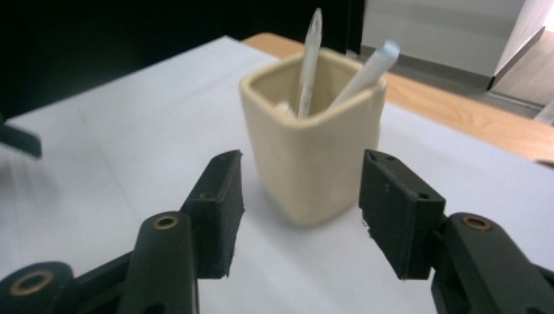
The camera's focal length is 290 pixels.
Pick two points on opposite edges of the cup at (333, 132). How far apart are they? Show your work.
Actual size ≈ 9.5 cm
Endpoints: (254, 152), (380, 121)
Apparent size = √((380 - 254)² + (152 - 121)²) = 130 px
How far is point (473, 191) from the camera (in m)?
0.240
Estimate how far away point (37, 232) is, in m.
0.261
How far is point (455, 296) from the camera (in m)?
0.063
